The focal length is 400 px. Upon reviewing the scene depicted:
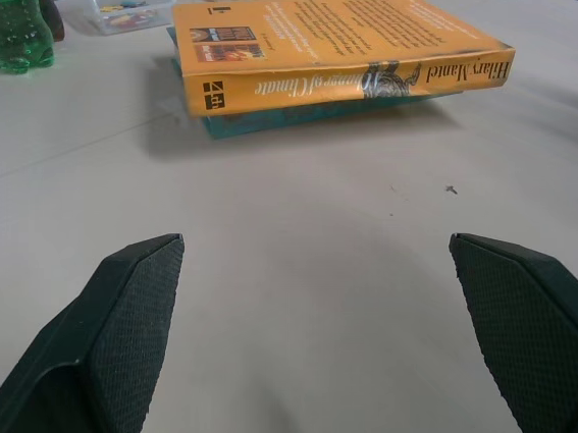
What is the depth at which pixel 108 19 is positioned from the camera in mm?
495

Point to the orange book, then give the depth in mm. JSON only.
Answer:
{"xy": [331, 47], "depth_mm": 300}

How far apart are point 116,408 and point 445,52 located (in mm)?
308

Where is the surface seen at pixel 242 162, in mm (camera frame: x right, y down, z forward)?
(-33, -38, 285)

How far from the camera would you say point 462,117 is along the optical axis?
0.34 meters

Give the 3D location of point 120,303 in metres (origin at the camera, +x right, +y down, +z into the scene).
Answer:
(-0.028, 0.014, 0.066)

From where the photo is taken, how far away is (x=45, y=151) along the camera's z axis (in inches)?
11.46

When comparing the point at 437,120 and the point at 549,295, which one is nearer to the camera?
the point at 549,295

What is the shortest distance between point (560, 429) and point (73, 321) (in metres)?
0.08

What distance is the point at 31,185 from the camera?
25.9cm

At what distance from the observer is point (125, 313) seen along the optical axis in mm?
67

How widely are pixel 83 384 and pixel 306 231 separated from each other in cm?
17.7

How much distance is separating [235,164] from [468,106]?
221 millimetres

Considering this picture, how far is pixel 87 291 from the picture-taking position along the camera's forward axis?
6.7 centimetres

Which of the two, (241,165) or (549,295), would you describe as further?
(241,165)

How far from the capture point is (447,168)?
0.28m

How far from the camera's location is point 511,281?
78mm

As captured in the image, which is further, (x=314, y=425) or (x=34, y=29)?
(x=34, y=29)
